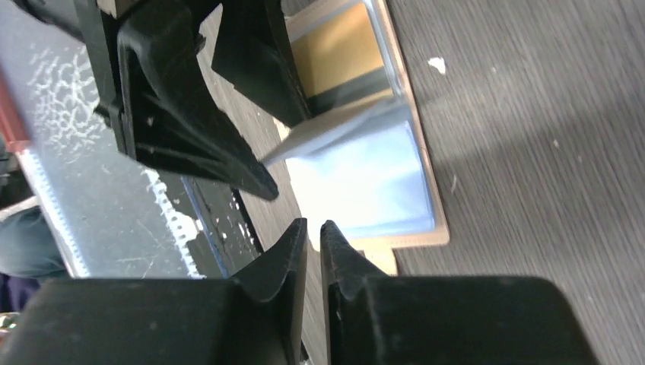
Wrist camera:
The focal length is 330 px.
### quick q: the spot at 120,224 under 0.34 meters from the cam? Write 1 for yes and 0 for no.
0

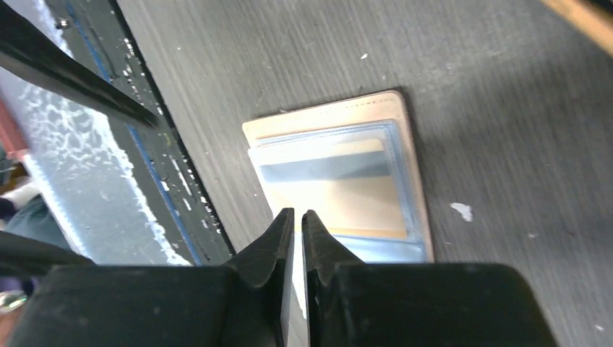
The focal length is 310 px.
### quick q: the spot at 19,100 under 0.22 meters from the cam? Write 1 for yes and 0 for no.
0

